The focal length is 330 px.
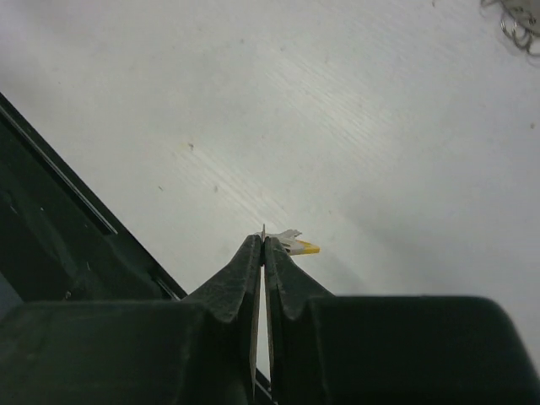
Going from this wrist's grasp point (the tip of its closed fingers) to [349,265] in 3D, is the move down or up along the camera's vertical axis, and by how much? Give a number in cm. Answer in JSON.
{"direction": "down", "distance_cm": 3.2}

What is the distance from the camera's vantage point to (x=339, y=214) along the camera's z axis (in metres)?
0.26

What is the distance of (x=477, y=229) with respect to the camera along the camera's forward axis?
234 millimetres

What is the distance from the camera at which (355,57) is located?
25.7 cm

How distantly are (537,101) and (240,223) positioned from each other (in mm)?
232

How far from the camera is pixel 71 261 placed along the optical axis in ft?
1.14

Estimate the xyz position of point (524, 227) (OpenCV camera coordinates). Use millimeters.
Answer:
(176, 18, 226)

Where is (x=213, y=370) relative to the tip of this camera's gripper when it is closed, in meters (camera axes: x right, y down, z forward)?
(-0.005, 0.006, -0.100)

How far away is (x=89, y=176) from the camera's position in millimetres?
338

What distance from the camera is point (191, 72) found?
300 millimetres

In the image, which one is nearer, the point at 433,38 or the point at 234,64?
the point at 433,38

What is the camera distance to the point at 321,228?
10.56 inches

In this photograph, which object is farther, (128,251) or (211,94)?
(128,251)

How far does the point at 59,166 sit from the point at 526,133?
418 millimetres

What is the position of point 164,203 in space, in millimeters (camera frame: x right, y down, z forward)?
(-97, 2, 312)

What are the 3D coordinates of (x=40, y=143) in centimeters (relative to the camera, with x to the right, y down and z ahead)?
(-24.9, -6.3, 35.8)

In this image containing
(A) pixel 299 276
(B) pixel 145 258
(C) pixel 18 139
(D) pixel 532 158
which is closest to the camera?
(A) pixel 299 276

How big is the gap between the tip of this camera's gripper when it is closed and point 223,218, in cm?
14.9

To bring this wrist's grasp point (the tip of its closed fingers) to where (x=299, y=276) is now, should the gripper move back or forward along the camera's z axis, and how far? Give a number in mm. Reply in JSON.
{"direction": "back", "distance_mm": 55}

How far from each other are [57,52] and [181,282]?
10.83 inches

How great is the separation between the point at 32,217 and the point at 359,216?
34.7cm

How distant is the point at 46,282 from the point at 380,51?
0.40m

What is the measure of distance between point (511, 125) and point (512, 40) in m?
0.06

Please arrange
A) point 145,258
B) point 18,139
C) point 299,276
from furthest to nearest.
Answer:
point 18,139 > point 145,258 > point 299,276

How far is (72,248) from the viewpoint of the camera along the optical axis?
346 mm

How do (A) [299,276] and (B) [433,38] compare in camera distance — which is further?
(B) [433,38]

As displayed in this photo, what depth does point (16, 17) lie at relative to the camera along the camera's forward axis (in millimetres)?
363
